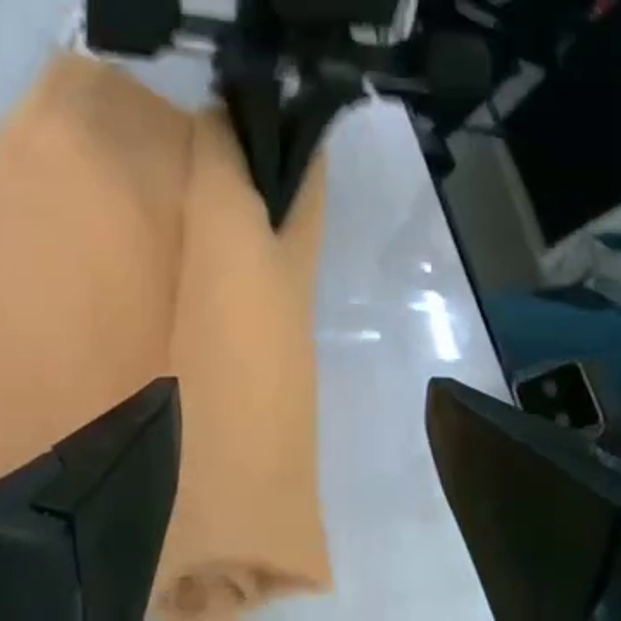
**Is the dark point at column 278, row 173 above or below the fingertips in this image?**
above

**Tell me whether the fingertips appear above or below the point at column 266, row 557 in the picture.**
above

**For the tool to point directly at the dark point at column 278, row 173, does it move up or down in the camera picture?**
up

